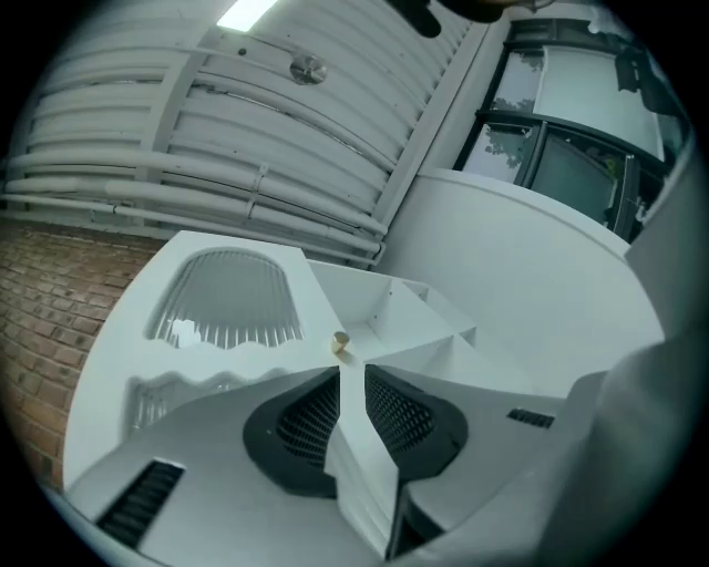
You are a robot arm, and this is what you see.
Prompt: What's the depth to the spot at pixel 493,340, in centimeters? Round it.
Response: Approximately 56 cm.

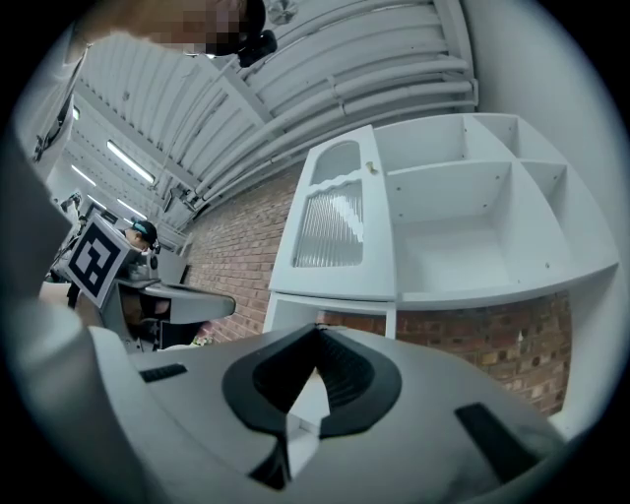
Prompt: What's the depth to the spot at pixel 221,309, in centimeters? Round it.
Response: Approximately 14 cm.

